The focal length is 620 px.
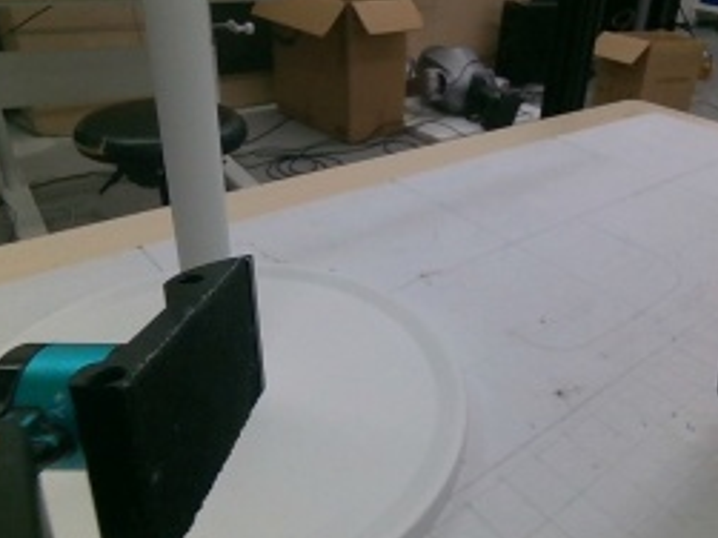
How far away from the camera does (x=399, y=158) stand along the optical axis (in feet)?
1.78

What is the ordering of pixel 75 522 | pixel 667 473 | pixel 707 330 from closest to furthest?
1. pixel 75 522
2. pixel 667 473
3. pixel 707 330

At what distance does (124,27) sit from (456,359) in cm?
207.4

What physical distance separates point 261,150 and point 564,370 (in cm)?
219.9

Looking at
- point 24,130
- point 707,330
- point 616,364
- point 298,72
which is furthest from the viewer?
point 298,72

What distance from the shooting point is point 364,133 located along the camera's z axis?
8.138ft

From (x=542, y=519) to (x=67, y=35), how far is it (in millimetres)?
2098

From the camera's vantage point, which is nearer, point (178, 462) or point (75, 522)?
point (178, 462)

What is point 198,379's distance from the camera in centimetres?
8.4

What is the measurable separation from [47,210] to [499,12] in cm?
252.8

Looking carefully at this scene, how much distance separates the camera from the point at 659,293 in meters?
0.36

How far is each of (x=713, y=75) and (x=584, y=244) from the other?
4.17 metres

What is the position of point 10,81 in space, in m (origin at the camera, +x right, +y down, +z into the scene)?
(-0.920, -0.500, 1.762)

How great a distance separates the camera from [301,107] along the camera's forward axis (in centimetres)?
263.4

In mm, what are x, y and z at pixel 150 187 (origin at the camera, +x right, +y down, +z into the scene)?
(-379, -151, 1196)

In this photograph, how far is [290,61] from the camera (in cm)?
258.7

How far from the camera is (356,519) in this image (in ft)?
0.71

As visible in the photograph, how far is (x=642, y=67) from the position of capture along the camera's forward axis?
2691mm

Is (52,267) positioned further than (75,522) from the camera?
Yes

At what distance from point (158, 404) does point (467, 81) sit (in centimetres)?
273.0

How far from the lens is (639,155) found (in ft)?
1.85

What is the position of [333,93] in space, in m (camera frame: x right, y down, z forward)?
(-0.091, -0.682, 2.431)

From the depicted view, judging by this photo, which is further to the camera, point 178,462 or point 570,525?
point 570,525
